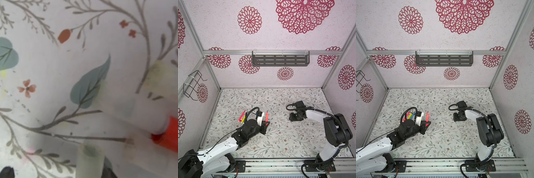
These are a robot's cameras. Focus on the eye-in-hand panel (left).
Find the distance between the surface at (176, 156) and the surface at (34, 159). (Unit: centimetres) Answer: Roughly 8.1 centimetres in a straight line.
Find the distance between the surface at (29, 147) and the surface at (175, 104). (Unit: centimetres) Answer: Roughly 9.0 centimetres in a straight line.
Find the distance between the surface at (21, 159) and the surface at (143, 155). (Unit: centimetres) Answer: Roughly 7.5 centimetres in a straight line.
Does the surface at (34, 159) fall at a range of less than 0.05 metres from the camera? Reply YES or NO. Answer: NO
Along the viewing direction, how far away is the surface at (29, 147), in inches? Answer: Around 4.3 inches.
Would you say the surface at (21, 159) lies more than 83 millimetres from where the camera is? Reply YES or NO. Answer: YES
